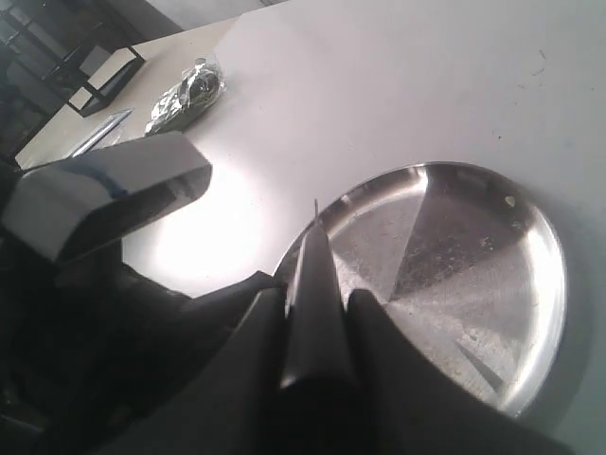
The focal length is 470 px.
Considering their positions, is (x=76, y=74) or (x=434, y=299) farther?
(x=76, y=74)

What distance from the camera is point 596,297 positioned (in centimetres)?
29.0

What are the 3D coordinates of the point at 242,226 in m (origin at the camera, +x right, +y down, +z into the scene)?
(-0.075, 0.023, 0.595)

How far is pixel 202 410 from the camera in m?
0.068

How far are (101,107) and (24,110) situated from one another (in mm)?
1084

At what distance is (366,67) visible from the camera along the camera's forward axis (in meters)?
0.646

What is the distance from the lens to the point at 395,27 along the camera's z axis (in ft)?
2.179

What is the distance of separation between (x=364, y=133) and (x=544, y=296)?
0.986 ft

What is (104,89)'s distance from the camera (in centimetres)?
186.3

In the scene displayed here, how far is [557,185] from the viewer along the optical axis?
0.354 metres

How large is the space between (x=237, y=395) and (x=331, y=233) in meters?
0.399

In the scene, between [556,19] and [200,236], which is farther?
[200,236]

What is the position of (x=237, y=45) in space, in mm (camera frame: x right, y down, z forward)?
(-150, -376, 1086)

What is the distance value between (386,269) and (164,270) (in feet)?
1.196

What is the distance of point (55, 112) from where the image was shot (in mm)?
2493

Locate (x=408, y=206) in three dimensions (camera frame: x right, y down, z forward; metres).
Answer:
(0.098, -0.002, 0.428)

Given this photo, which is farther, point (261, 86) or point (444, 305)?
point (261, 86)

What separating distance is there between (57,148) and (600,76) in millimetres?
1929

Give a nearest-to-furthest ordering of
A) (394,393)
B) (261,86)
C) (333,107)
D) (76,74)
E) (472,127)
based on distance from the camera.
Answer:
(394,393)
(472,127)
(333,107)
(261,86)
(76,74)

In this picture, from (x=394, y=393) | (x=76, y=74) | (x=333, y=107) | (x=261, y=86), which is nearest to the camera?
(x=394, y=393)

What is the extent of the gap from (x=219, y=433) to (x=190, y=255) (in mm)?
587

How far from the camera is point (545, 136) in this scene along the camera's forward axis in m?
0.388

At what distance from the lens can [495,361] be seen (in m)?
0.301
